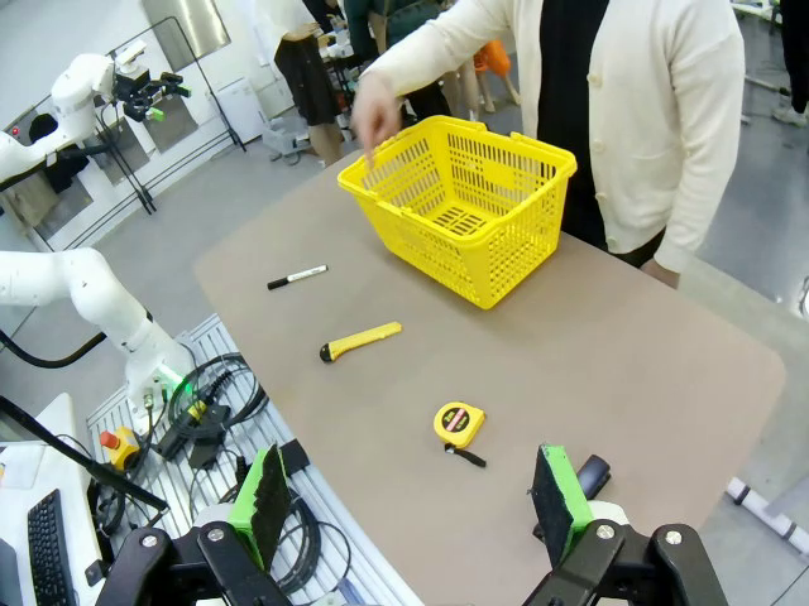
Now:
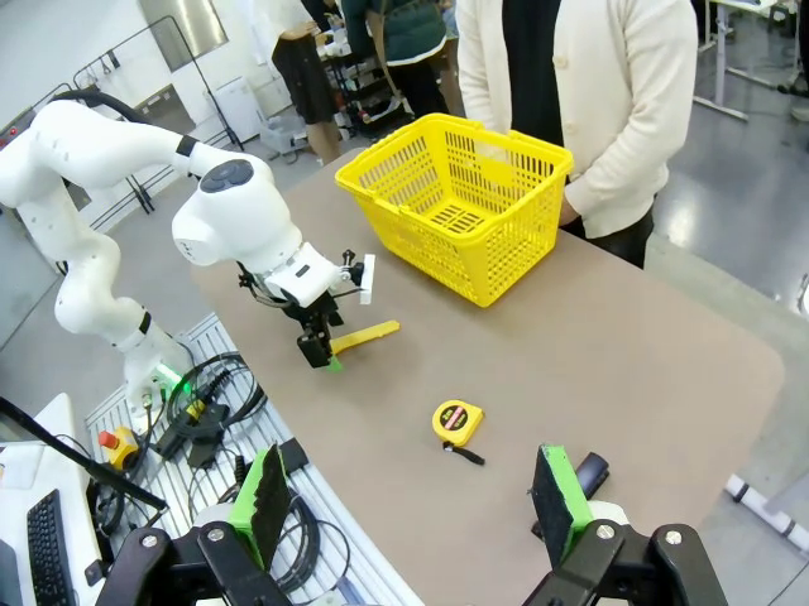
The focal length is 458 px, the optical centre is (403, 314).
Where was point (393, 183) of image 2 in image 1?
[396, 185]
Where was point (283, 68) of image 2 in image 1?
[285, 69]
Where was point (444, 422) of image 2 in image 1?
[446, 424]
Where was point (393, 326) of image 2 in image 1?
[395, 327]
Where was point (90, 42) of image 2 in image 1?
[92, 42]
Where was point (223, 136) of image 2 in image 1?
[225, 137]
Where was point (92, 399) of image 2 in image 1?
[94, 399]
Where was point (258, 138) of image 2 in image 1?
[260, 139]
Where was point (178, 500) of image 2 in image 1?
[179, 501]
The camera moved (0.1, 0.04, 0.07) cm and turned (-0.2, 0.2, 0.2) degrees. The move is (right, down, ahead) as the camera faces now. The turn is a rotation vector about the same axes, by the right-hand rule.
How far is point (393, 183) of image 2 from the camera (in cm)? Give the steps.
In image 1: (396, 185)
Lens distortion: small
Corrected for the turn = (396, 185) rotated by (0.2, -0.2, -0.2) degrees = (394, 183)
Parallax in x = 394 - 393 = 1 px, too small to triangulate
Depth by eye: about 86.2 cm
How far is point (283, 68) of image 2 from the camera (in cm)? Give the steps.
In image 1: (285, 69)
Lens distortion: too large to triangulate
Depth by eye: about 216.8 cm
